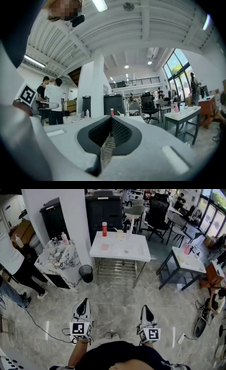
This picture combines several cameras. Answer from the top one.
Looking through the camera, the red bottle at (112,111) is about 105 centimeters away.
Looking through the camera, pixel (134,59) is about 565 centimeters away.
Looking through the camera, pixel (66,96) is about 328 centimeters away.
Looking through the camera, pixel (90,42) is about 130 centimeters away.
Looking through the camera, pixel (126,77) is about 695 centimeters away.
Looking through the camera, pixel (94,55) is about 160 centimeters away.
